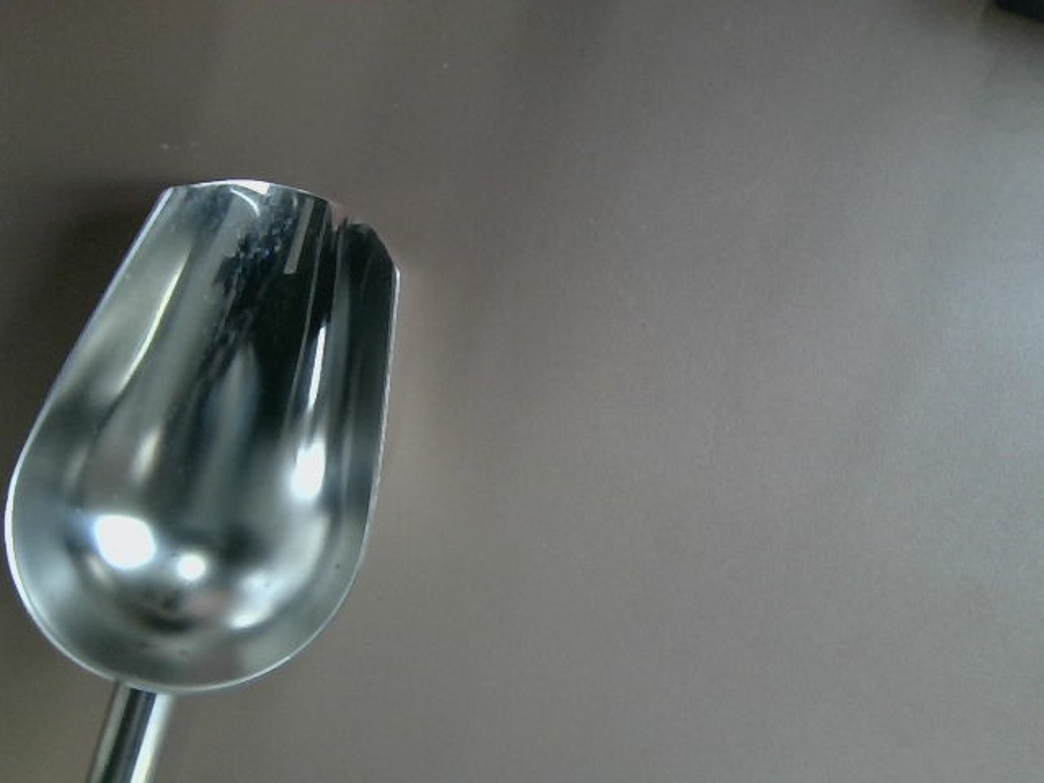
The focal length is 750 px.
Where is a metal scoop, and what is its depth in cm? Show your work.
Position in the image: (214, 473)
Edges: (106, 677), (338, 212)
Size in the image = sqrt((338 - 106)^2 + (677 - 212)^2) = 520 px
Physical size: about 15.0 cm
Depth = focal length * physical size / size in the image = 750 * 15.0 / 520 = 21.6 cm
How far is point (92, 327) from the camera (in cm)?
21.0
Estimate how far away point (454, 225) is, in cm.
24.4
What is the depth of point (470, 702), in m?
0.277
